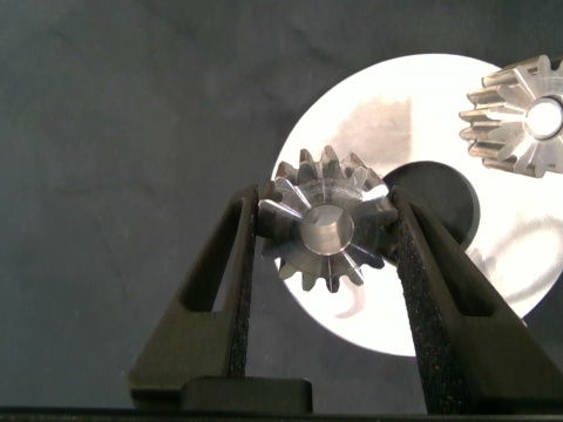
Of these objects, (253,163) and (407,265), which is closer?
(407,265)

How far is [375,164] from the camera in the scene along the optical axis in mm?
170

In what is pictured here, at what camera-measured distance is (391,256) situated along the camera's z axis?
0.12 meters

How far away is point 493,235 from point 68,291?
21.5cm

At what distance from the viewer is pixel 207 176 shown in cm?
18.2

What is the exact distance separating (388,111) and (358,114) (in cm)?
1.3

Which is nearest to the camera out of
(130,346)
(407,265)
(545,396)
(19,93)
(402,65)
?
(545,396)

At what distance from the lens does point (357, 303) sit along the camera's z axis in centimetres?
18.9

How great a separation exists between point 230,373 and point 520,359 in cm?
5.2

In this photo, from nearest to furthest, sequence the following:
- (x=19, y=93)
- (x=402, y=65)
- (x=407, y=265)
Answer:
(x=407, y=265), (x=402, y=65), (x=19, y=93)

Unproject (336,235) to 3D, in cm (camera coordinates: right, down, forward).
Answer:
(1.6, 0.7, 11.0)

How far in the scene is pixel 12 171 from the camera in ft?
0.62

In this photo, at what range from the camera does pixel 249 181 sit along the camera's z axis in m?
0.18

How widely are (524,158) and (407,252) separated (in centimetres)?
7.1

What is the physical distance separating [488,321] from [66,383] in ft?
0.75

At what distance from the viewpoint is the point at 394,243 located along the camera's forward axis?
11.5 centimetres

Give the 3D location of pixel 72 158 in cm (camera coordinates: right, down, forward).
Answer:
(-10.1, -2.5, 18.6)

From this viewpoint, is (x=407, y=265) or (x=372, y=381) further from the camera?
(x=372, y=381)

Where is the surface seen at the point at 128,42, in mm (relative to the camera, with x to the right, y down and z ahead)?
(-69, -76, 172)

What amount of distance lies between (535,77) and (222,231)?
120 millimetres

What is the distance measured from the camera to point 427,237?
0.10 meters

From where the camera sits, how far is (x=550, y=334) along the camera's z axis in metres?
0.19

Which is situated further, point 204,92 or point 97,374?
point 97,374
